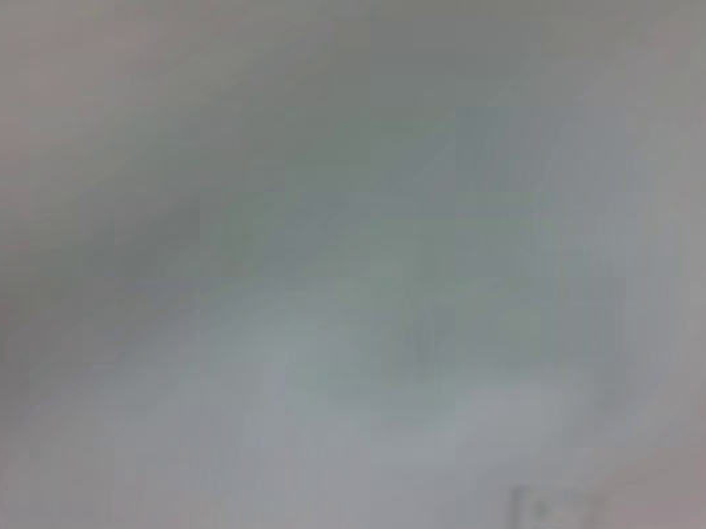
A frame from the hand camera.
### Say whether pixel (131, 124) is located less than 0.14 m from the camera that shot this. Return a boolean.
false

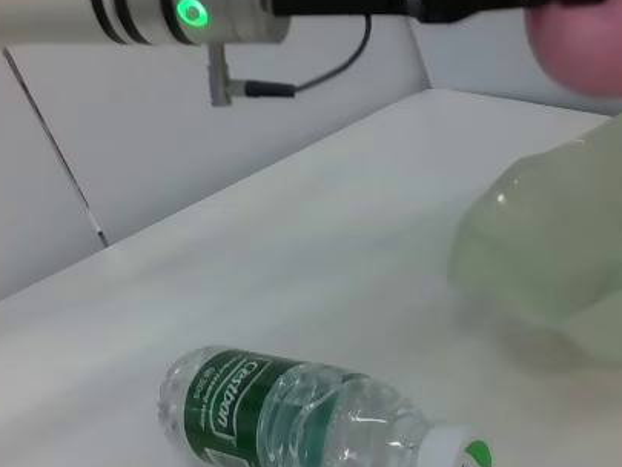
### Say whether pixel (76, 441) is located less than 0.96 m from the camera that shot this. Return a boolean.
true

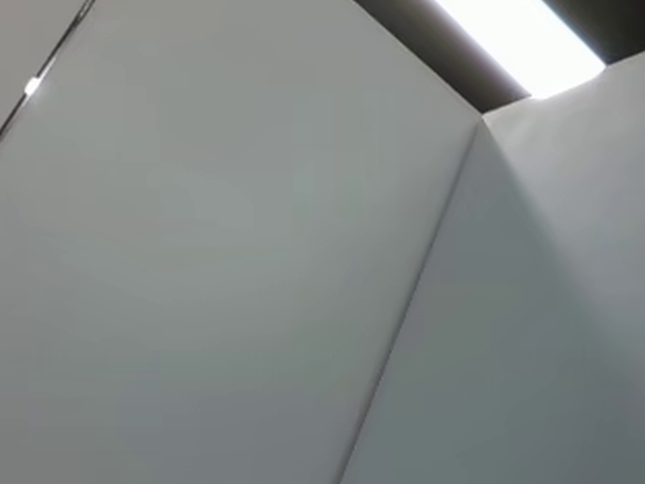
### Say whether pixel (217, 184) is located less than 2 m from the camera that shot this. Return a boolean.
true

